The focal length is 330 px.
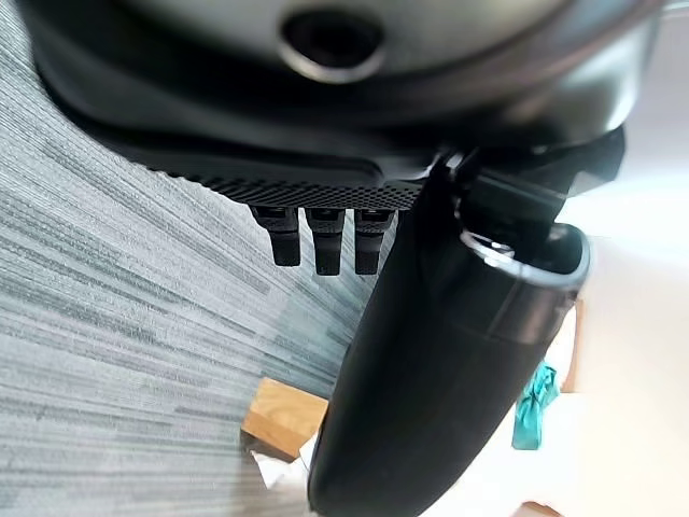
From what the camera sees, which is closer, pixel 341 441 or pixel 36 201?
pixel 341 441

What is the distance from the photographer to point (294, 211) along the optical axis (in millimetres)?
137

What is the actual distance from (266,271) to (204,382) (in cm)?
31.4

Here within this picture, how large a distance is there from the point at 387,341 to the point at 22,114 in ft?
2.344

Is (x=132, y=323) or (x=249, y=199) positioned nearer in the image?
(x=249, y=199)

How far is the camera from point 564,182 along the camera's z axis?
54 millimetres

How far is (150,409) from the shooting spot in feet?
2.344

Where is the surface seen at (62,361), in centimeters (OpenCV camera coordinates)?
(-52.7, 15.9, 57.6)

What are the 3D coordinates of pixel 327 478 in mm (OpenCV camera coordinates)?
(-7, 47, 74)

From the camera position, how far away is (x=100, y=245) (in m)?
0.598

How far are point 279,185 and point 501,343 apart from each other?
0.185 ft

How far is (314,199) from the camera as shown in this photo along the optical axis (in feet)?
0.290

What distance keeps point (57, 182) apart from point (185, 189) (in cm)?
20.8

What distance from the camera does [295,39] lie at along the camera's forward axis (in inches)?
1.59

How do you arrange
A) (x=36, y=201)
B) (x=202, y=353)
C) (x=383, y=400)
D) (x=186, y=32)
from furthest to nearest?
(x=202, y=353) → (x=36, y=201) → (x=383, y=400) → (x=186, y=32)

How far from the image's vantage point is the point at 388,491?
0.069 m

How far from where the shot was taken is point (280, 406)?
0.893 metres

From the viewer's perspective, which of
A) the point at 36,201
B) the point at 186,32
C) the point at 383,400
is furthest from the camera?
the point at 36,201

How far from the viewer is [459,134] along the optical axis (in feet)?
0.171

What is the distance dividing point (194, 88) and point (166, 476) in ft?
3.219

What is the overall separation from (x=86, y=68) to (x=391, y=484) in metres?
0.087

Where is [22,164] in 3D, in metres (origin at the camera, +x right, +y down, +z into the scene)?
(-0.521, -0.166, 0.496)

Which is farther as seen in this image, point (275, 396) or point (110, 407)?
point (275, 396)
